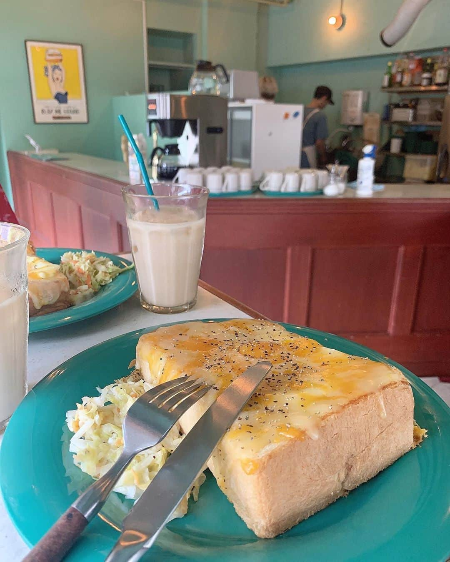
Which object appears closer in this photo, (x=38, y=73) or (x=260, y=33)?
(x=38, y=73)

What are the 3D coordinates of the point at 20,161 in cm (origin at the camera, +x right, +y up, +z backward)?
(-247, 145, -541)

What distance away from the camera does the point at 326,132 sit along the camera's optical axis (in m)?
5.58

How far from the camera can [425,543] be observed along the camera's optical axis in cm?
47

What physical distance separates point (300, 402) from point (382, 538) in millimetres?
180

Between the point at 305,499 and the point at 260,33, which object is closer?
the point at 305,499

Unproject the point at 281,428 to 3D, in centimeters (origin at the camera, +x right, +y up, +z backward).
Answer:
(7, -18, -56)

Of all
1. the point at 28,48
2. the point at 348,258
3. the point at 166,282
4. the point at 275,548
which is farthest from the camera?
the point at 28,48

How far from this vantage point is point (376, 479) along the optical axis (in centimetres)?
60

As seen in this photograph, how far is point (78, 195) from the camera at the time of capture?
3.91 meters

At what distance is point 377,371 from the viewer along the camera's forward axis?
669mm

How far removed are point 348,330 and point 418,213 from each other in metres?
0.85

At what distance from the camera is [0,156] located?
5922mm

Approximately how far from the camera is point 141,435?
1.82 feet

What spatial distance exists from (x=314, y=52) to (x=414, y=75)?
1.65m

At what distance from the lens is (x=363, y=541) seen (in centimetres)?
48

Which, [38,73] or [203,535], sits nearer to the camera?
[203,535]

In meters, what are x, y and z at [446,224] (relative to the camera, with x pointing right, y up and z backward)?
(1.36, 0.35, -2.75)

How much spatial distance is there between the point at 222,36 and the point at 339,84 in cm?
194

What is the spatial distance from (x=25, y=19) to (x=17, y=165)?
174cm

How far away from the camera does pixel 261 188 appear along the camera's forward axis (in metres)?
2.84

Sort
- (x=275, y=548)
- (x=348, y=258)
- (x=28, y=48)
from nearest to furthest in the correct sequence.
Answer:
1. (x=275, y=548)
2. (x=348, y=258)
3. (x=28, y=48)

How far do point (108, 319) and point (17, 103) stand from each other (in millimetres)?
5619
